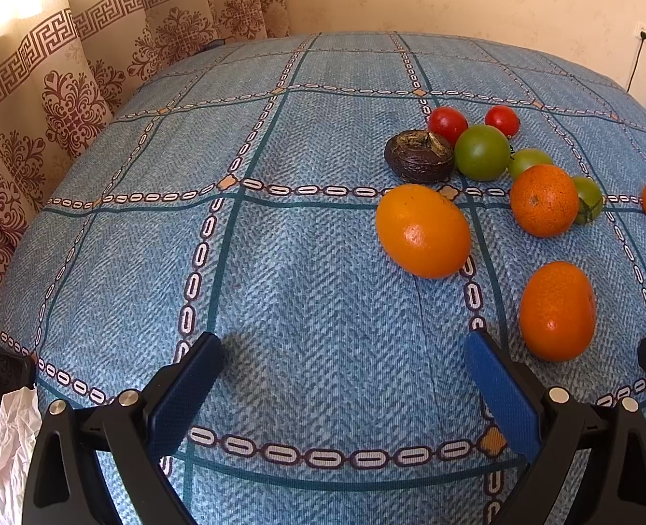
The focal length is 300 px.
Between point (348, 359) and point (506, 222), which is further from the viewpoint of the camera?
point (506, 222)

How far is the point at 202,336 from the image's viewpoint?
0.102 meters

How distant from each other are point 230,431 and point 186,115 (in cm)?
26.2

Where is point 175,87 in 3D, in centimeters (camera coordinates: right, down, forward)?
(-18.8, -21.3, 28.9)

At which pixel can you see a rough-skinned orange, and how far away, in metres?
(544,200), 0.110 metres

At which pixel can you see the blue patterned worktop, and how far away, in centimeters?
[298,298], 12.5 centimeters

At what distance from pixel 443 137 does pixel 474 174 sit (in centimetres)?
2.8

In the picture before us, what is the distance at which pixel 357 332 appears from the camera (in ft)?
0.381

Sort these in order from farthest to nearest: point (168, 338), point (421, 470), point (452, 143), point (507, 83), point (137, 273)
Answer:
point (507, 83) > point (452, 143) > point (137, 273) > point (168, 338) > point (421, 470)

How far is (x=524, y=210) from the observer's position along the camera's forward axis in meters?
0.121

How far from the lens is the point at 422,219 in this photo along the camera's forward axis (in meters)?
0.108

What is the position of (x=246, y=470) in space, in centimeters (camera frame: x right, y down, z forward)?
(-2.9, 7.5, 8.7)

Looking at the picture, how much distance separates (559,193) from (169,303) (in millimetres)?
193

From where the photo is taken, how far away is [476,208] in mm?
143

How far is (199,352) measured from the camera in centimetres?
9.3

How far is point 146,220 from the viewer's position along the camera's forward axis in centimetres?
16.2

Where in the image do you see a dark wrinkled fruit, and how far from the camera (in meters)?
[419, 156], 0.144 meters

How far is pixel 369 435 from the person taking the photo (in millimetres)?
93

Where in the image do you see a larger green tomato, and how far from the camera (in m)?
(482, 153), 0.136 m

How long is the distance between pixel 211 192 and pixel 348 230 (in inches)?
3.23

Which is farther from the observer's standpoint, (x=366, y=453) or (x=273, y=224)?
(x=273, y=224)
